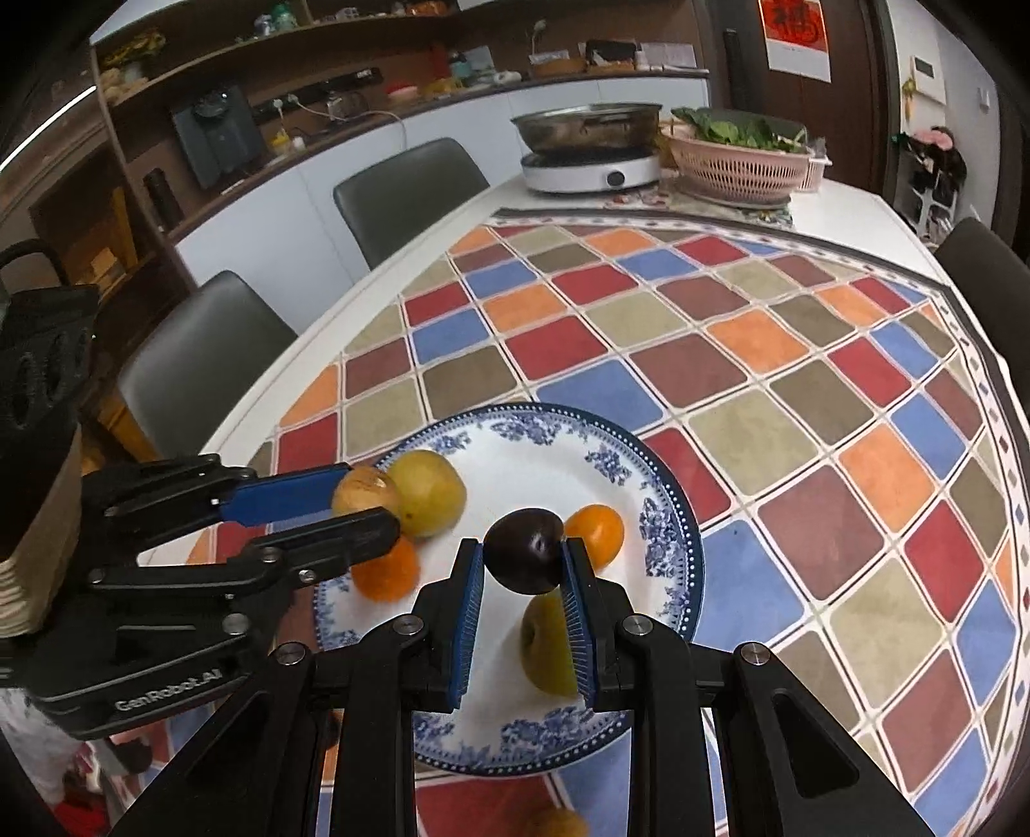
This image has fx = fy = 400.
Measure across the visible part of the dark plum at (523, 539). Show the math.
Physical size: about 2.7 cm
Endpoints: (523, 508), (523, 594)
Size in the image = 594 - 508 = 86 px
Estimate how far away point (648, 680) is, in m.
0.061
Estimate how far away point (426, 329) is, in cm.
37.6
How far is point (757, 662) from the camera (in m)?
0.061
